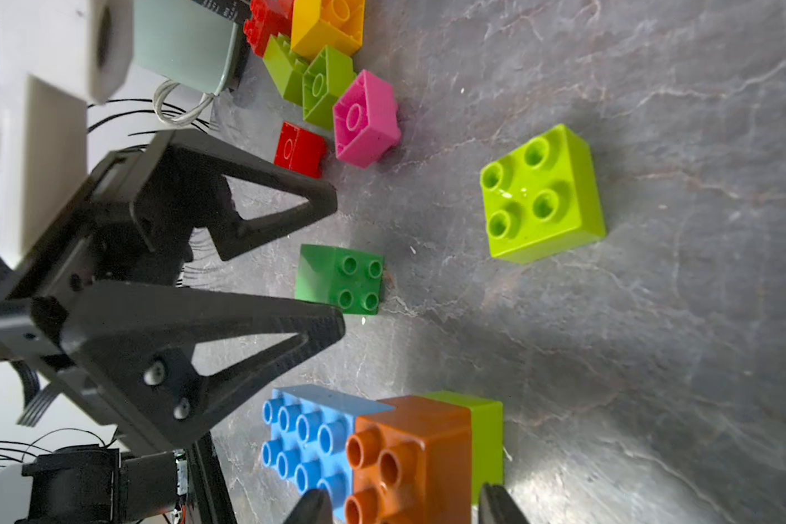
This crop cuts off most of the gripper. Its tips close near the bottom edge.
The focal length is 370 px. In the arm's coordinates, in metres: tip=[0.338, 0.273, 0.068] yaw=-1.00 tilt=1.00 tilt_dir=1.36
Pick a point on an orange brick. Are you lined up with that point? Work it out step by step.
Orange brick: pixel (411, 479)
Going straight down, the gripper lands at: (424, 498)
Gap right in the picture: about -0.003 m
Gap up in the picture: about 0.004 m
Picture right, in the arm's axes = (cos(yaw), sin(yaw)) = (cos(-1.00), sin(-1.00)) = (0.540, -0.841)
Picture up, in the arm's axes = (-sin(yaw), cos(yaw)) = (0.841, 0.540)
Move = gap right * picture right + gap up * picture up = -0.003 * (0.540, -0.841) + 0.004 * (0.841, 0.540) = (0.002, 0.005) m
Goal = tip + move = (0.338, 0.273) + (0.002, 0.005) = (0.340, 0.278) m
Distance to move = sqrt(0.002^2 + 0.005^2) = 0.005 m
Lined up (within 0.02 m)? 0.005 < 0.02, so yes
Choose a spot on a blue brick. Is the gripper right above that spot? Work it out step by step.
Blue brick: pixel (302, 445)
Going straight down, the gripper lands at: (424, 498)
Gap right in the picture: about -0.058 m
Gap up in the picture: about 0.004 m
Picture right, in the arm's axes = (cos(yaw), sin(yaw)) = (cos(-1.00), sin(-1.00)) = (0.540, -0.841)
Picture up, in the arm's axes = (-sin(yaw), cos(yaw)) = (0.841, 0.540)
Move = gap right * picture right + gap up * picture up = -0.058 * (0.540, -0.841) + 0.004 * (0.841, 0.540) = (-0.028, 0.051) m
Goal = tip + move = (0.338, 0.273) + (-0.028, 0.051) = (0.310, 0.324) m
Distance to move = sqrt((-0.028)^2 + 0.051^2) = 0.058 m
Lined up (within 0.02 m)? 0.058 >= 0.02, so no
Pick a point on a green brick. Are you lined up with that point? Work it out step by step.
Green brick: pixel (341, 279)
Going straight down, the gripper lands at: (424, 498)
Gap right in the picture: about -0.086 m
Gap up in the picture: about 0.071 m
Picture right, in the arm's axes = (cos(yaw), sin(yaw)) = (cos(-1.00), sin(-1.00)) = (0.540, -0.841)
Picture up, in the arm's axes = (-sin(yaw), cos(yaw)) = (0.841, 0.540)
Move = gap right * picture right + gap up * picture up = -0.086 * (0.540, -0.841) + 0.071 * (0.841, 0.540) = (0.013, 0.111) m
Goal = tip + move = (0.338, 0.273) + (0.013, 0.111) = (0.351, 0.384) m
Distance to move = sqrt(0.013^2 + 0.111^2) = 0.112 m
Lined up (within 0.02 m)? 0.112 >= 0.02, so no
